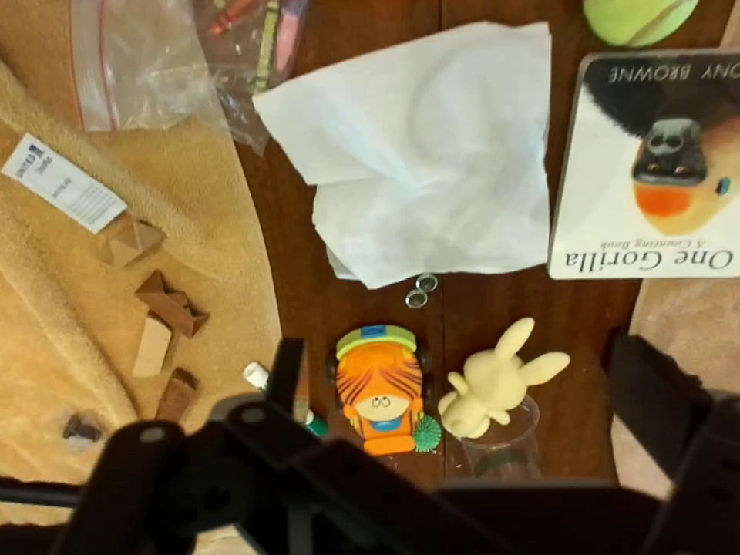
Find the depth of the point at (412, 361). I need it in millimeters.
492mm.

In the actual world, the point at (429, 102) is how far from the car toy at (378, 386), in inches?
9in.

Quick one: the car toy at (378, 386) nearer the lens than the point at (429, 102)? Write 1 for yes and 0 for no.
0

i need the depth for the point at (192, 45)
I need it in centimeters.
36cm.

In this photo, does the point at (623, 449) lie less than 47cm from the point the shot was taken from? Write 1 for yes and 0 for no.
0

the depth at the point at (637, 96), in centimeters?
39cm.

